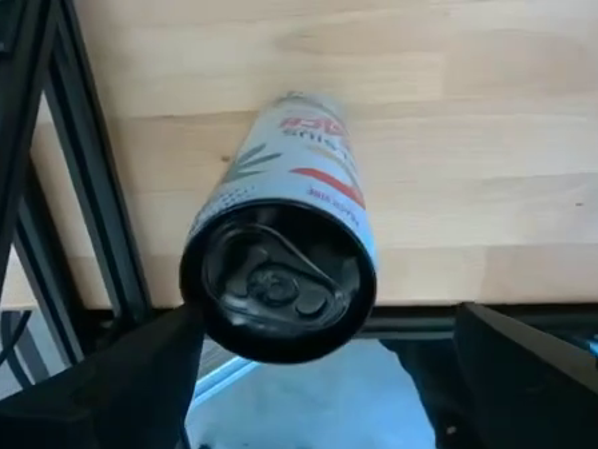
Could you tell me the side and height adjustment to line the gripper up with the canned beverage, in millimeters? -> About 12 mm to the left and 11 mm up.
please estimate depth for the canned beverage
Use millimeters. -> I'd say 119 mm.
